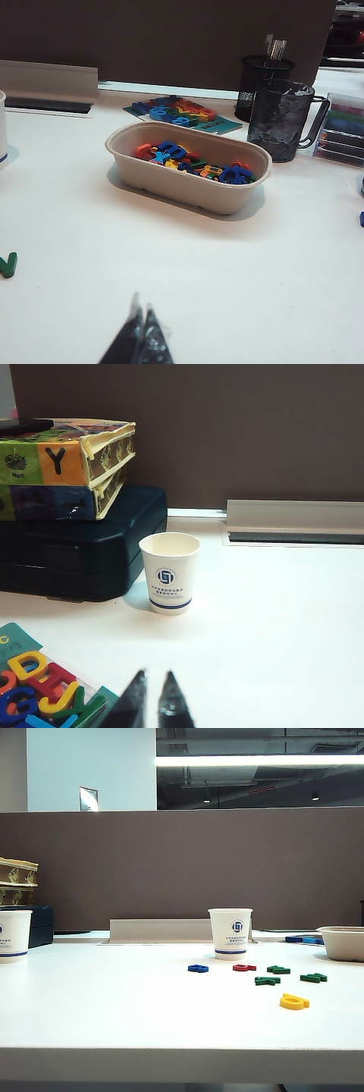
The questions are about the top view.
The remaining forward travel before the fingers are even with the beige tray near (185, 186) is 24 cm.
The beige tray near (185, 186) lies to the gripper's right.
